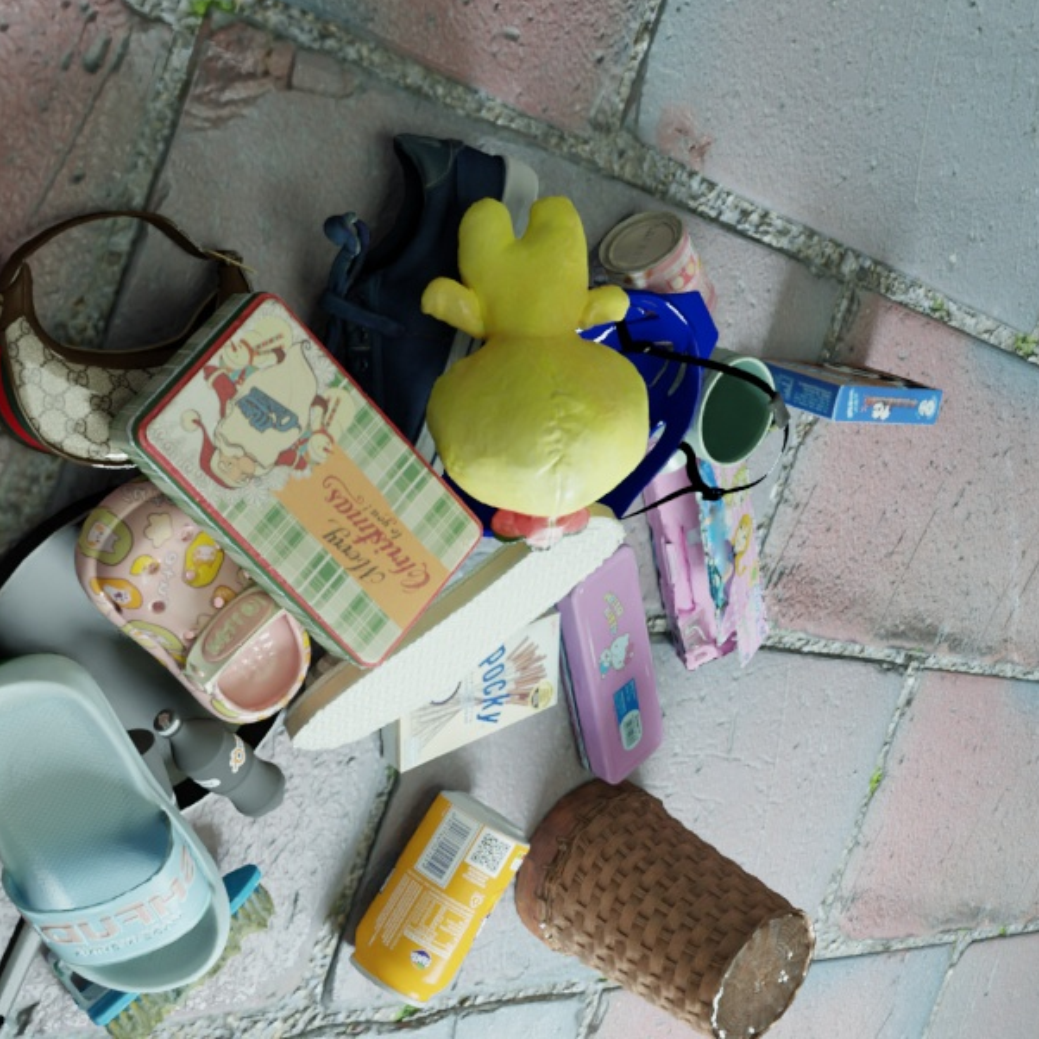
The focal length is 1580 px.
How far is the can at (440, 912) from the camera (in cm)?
116.8
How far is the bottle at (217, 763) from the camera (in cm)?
97.2
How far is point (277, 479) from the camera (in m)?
0.86
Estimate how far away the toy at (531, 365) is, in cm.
93.4
